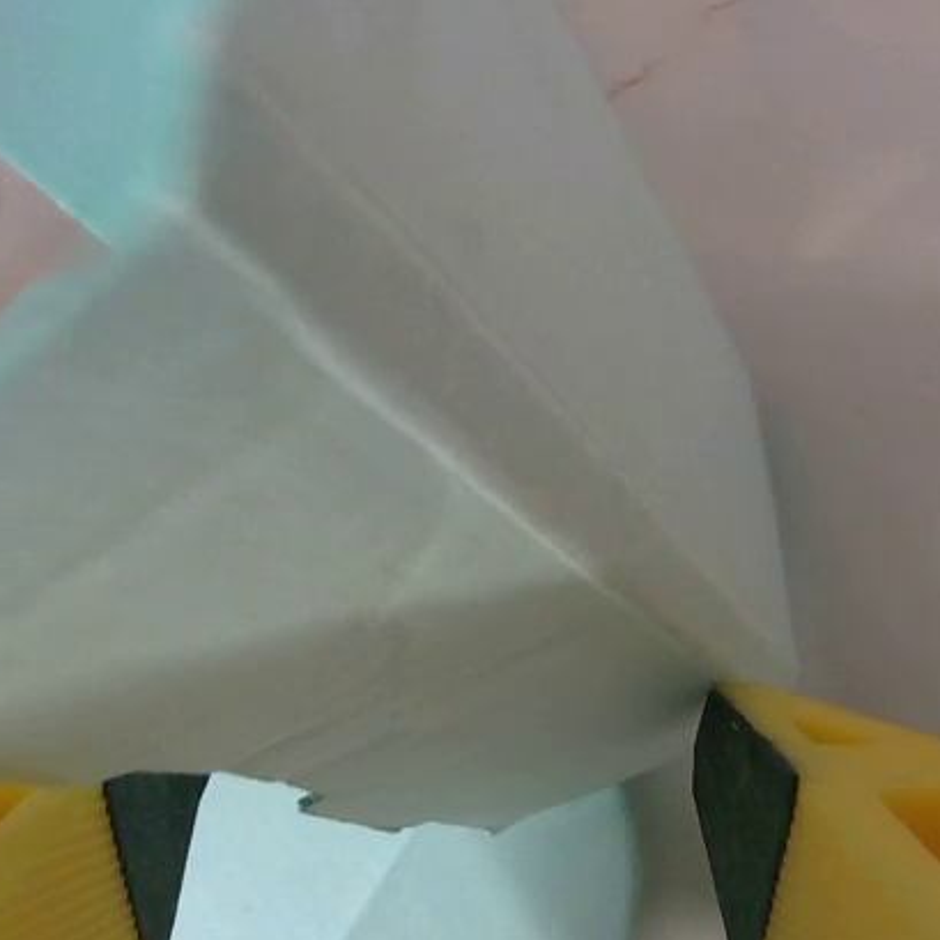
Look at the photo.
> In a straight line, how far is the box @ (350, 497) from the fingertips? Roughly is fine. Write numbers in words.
five centimetres
